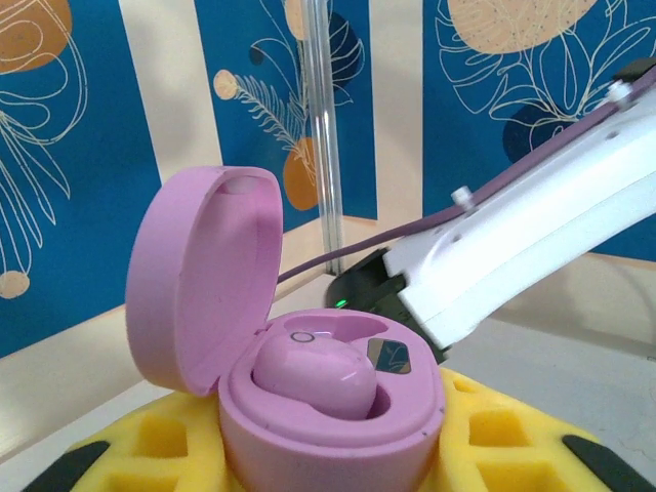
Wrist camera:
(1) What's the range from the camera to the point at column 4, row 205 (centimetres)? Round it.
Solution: It's roughly 49 cm from the lens.
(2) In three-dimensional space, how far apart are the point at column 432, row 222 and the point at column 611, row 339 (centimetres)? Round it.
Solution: Straight line: 62 cm.
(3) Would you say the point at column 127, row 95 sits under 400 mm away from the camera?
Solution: nope
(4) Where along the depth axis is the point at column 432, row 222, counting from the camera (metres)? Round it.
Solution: 0.25 m, roughly.
